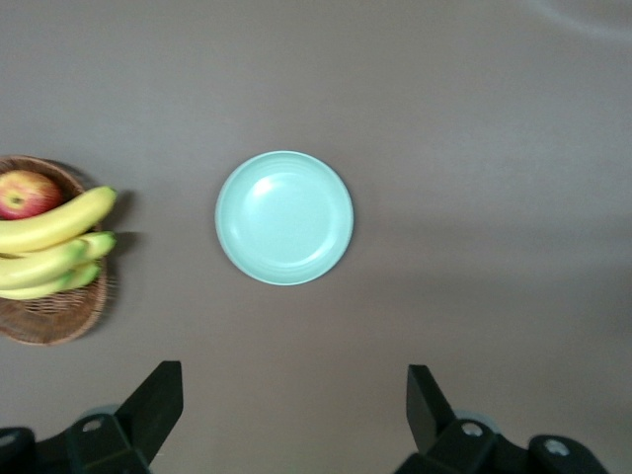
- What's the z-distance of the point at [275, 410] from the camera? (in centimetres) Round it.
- Maybe 64 cm.
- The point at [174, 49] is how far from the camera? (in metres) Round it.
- About 0.55 m from the camera.
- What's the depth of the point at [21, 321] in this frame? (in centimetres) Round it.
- It's roughly 58 cm from the lens.
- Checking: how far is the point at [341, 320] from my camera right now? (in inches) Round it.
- I'd estimate 24 in.
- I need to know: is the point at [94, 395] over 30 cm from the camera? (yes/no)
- yes
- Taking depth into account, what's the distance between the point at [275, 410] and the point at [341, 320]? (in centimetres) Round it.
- I'd say 19 cm.
